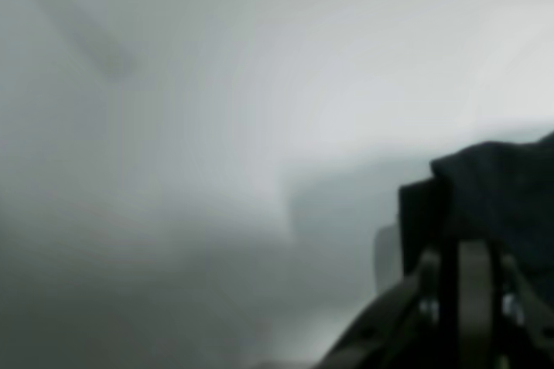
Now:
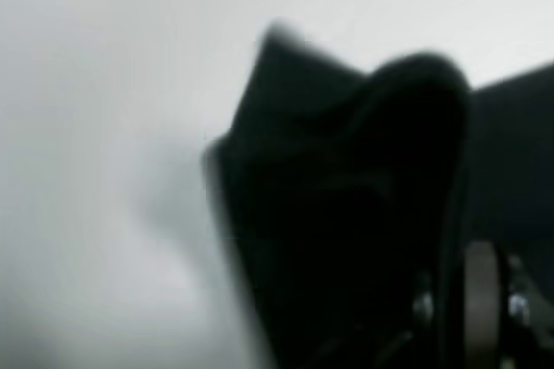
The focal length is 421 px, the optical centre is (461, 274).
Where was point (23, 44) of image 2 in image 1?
out of view
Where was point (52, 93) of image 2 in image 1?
out of view
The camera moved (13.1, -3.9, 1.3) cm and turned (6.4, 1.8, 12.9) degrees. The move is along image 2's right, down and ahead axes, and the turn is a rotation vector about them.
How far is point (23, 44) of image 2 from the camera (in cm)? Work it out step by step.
In image 1: out of view, so can't triangulate
Estimated depth ≈ 18.0 cm
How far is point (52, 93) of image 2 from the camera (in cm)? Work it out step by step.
In image 1: out of view, so can't triangulate
Estimated depth ≈ 17.7 cm
